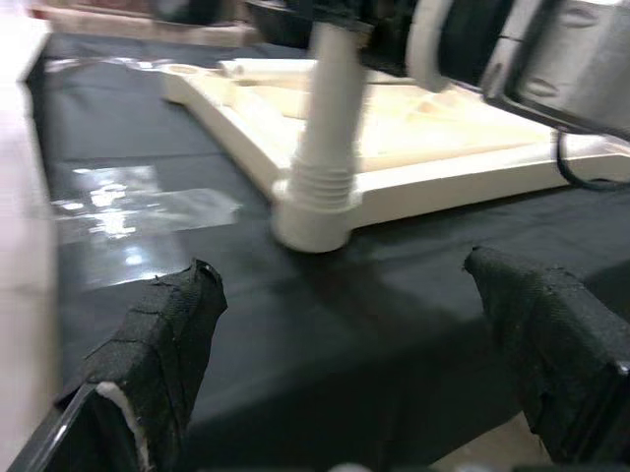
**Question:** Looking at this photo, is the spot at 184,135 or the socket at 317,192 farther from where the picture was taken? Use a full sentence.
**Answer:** Depth comparison of the spot at 184,135 and the socket at 317,192: the farther is the spot at 184,135.

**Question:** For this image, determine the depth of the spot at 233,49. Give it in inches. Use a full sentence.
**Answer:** The spot at 233,49 lies at roughly 30.2 inches from the camera.

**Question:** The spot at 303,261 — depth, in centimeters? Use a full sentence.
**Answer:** The camera is separated from the spot at 303,261 by 24.6 centimeters.

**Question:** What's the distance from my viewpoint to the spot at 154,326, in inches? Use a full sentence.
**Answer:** Along the camera's viewing axis, the spot at 154,326 is 2.7 inches out.

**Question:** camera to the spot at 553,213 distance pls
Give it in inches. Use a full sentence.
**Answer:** The z-distance from the camera to the spot at 553,213 is 14.2 inches.

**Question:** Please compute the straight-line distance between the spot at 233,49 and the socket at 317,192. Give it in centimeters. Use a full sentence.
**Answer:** The 3D distance between the spot at 233,49 and the socket at 317,192 comes to 64.7 centimeters.

